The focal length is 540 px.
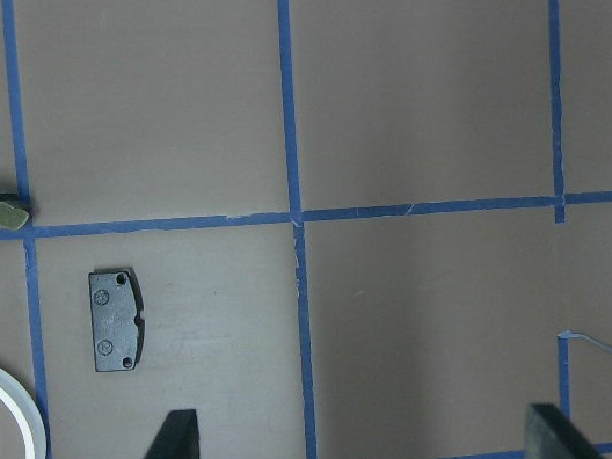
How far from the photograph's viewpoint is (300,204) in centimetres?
48.7

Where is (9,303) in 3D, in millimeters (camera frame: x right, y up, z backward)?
(-266, -66, -487)

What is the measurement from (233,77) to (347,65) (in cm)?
10.2

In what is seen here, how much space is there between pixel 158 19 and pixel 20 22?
0.393ft

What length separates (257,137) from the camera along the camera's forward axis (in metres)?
0.483

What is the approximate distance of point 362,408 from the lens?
49.9 centimetres

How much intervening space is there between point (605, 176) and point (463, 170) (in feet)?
0.438

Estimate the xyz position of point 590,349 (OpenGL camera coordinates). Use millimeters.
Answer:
(267, -113, -500)

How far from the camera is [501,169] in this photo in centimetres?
48.9

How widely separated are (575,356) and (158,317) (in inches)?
15.31

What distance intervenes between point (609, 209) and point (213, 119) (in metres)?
0.372

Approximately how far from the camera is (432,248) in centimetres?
49.2

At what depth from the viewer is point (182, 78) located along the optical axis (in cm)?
47.8

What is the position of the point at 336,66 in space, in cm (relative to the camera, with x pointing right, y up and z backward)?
(2.8, 14.6, -48.1)

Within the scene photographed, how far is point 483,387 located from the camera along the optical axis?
50.0 centimetres

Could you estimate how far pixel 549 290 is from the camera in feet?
1.628

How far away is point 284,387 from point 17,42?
0.388 metres

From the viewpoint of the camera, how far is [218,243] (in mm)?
488
